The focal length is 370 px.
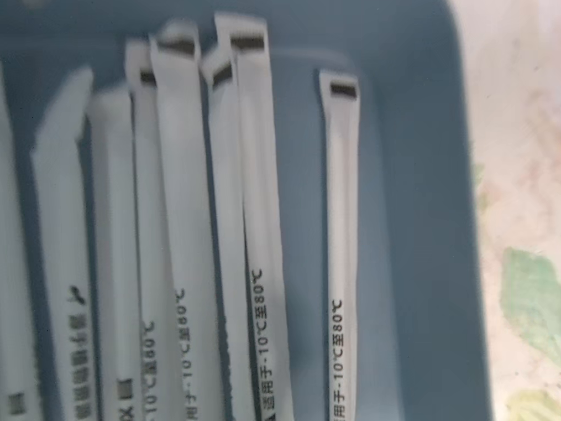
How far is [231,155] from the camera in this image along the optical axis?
119 mm

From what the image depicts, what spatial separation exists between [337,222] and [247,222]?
0.099 feet

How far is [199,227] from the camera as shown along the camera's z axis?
4.68 inches

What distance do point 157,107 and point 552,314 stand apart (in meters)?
0.162

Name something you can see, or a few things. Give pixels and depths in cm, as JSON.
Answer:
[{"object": "wrapped straw", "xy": [340, 247], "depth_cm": 12.6}]

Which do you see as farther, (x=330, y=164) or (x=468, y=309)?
(x=330, y=164)

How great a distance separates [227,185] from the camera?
119 mm

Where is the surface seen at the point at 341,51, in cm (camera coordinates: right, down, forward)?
(2.1, -5.1, 12.8)

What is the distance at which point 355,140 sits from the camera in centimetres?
12.9

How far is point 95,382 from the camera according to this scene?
0.372 ft

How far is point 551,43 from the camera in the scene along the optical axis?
0.143 metres

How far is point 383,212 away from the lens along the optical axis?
0.421 feet

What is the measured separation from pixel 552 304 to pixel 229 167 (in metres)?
0.136

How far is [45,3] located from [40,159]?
0.123 feet

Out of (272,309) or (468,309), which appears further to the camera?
(272,309)

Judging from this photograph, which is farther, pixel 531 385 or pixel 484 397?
pixel 531 385

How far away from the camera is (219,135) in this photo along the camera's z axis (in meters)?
0.119

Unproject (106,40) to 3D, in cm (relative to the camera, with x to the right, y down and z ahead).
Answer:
(-4.9, -4.6, 11.8)
